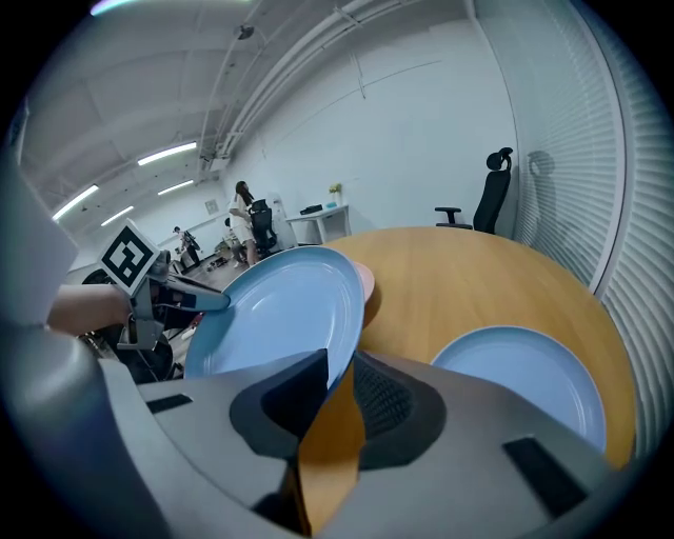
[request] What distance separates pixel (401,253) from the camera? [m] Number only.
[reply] 0.493
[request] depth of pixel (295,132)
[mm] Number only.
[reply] 2137
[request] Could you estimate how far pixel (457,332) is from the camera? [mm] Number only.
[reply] 211
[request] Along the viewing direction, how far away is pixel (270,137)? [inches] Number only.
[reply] 99.0
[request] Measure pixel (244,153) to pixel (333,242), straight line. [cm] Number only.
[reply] 459.1
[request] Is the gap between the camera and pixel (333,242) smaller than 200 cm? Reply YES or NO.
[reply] YES.
